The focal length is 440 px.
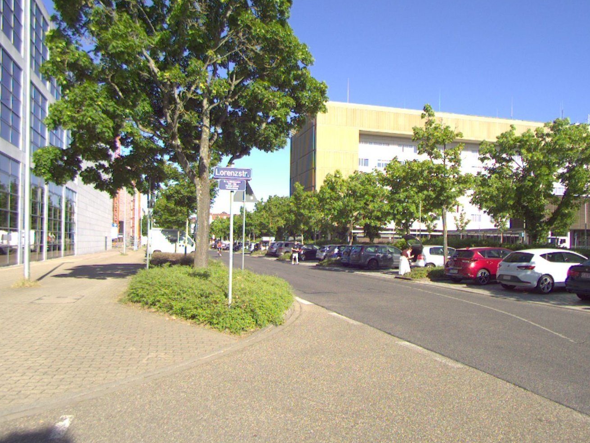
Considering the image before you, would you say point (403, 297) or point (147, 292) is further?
point (403, 297)

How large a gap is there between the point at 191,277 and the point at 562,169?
27.0 metres

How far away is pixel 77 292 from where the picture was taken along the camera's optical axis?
10113mm

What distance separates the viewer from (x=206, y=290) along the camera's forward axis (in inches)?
331

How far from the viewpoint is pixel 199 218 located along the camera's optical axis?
1274 centimetres

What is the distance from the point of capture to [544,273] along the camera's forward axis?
15.2m

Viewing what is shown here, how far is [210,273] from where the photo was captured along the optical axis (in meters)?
11.1

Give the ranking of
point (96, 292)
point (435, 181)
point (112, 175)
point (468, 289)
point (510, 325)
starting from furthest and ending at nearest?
point (435, 181), point (468, 289), point (112, 175), point (96, 292), point (510, 325)

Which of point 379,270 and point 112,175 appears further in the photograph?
point 379,270

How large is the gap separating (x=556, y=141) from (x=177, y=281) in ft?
80.7

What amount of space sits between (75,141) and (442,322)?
9260 mm

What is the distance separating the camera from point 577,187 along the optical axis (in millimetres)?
26046

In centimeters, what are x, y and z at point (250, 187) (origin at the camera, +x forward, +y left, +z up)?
(1399, 143, 101)

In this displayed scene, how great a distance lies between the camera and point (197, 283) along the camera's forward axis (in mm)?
8941

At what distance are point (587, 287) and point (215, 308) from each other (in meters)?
10.8

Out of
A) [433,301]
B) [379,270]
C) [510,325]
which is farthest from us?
[379,270]

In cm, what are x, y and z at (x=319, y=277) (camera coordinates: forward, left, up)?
(1818, -98, -221)

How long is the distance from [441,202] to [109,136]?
15225 millimetres

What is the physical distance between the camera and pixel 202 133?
42.4 feet

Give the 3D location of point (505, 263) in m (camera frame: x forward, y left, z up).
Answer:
(15.81, -7.37, -1.41)

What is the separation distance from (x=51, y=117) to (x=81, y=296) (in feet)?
13.9

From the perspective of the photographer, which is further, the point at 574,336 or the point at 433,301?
the point at 433,301

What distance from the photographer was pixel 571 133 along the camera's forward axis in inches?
1013
